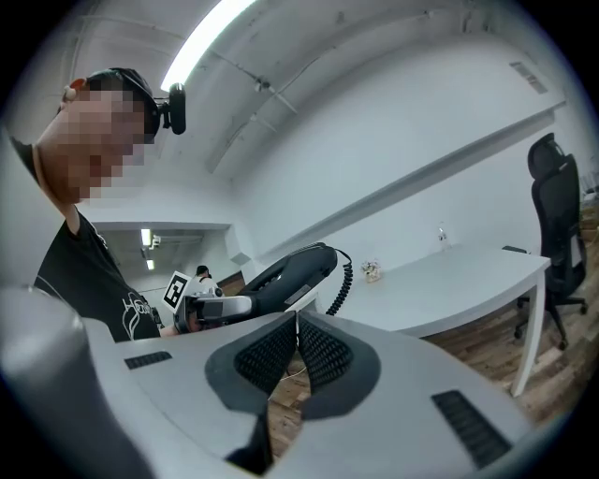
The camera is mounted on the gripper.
The point at (241,280): how much farther than the point at (305,158), in meters? Answer: 1.03 meters
The point at (256,179): how much farther than the point at (384,243), in meters? Answer: 0.73 meters
The point at (281,229): how much farther than the point at (416,284), in meters? Answer: 1.09 meters
Depth to the point at (252,124), please. I need it in meters. Answer: 1.56 meters
need distance the point at (305,158) to the point at (416,284)
I need it in meters. Answer: 1.58 meters
Estimate the real-world distance between the point at (384,243) and the point at (256,179). I need it in meters. Answer: 1.86 meters
